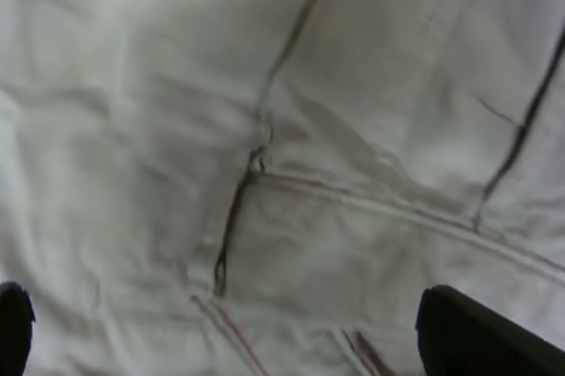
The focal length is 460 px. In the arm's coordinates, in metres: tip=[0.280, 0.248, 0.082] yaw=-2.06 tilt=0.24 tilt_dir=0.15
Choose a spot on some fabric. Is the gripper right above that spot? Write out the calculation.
Fabric: pixel (310, 94)
Going straight down, the gripper lands at: (257, 177)
Gap right in the picture ≈ 0.019 m
Gap up in the picture ≈ 0.033 m
Picture right, in the arm's axes = (cos(yaw), sin(yaw)) = (cos(-2.06), sin(-2.06)) = (-0.470, -0.883)
Picture up, in the arm's axes = (-sin(yaw), cos(yaw)) = (0.883, -0.470)
Move = gap right * picture right + gap up * picture up = 0.019 * (-0.470, -0.883) + 0.033 * (0.883, -0.470) = (0.020, -0.032) m
Goal = tip + move = (0.280, 0.248) + (0.020, -0.032) = (0.300, 0.216) m
Distance to move = sqrt(0.020^2 + (-0.032)^2) = 0.038 m
Lined up (within 0.02 m)? 0.038 >= 0.02, so no
